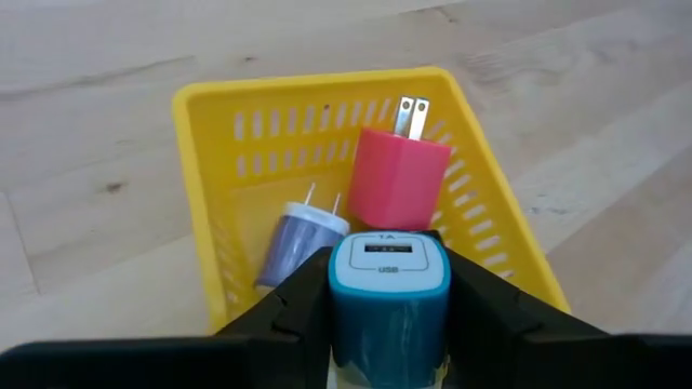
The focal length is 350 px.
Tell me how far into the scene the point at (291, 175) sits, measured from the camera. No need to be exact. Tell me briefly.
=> Relative to the camera, the point at (291, 175) sits at a depth of 173 mm.
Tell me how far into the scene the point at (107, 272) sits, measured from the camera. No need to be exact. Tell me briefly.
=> Relative to the camera, the point at (107, 272) sits at a depth of 139 mm.
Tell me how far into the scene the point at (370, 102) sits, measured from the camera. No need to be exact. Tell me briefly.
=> Relative to the camera, the point at (370, 102) sits at a depth of 151 mm.
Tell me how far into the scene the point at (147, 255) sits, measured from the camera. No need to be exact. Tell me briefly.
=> Relative to the camera, the point at (147, 255) sits at a depth of 145 mm.
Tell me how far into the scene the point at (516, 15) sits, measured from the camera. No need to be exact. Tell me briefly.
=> Relative to the camera, the point at (516, 15) sits at a depth of 289 mm.
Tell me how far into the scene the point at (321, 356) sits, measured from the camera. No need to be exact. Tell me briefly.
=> Relative to the camera, the point at (321, 356) sits at a depth of 79 mm.
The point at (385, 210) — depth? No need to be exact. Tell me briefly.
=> The point at (385, 210) has a depth from the camera of 141 mm.
